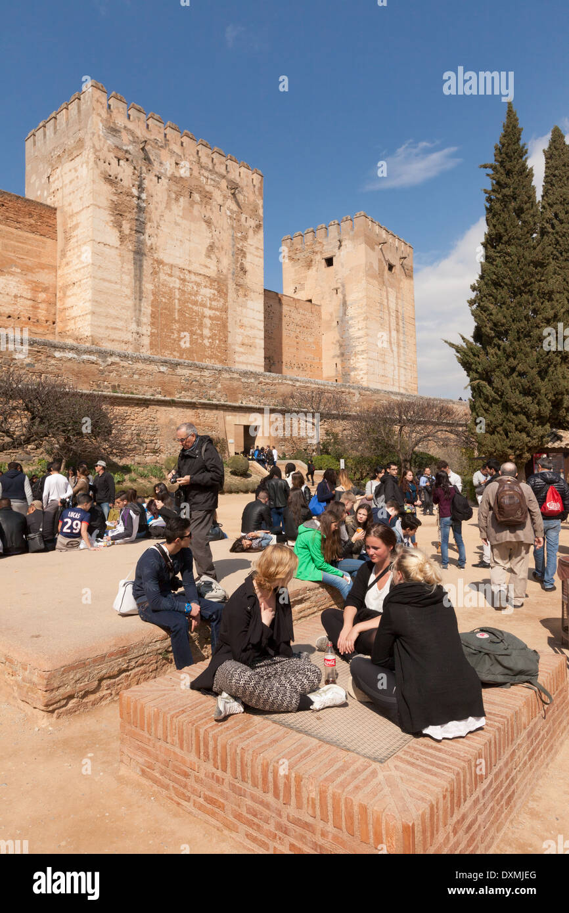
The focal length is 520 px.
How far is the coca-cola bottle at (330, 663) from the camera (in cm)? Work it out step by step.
Edges: (329, 641), (331, 684)
Physical size ≈ 27.8 cm
Apparent size = sqrt((331 - 329)^2 + (684 - 641)^2) = 43 px
Depth = focal length * physical size / apparent size = 520 * 27.8 / 43 = 336.2 cm
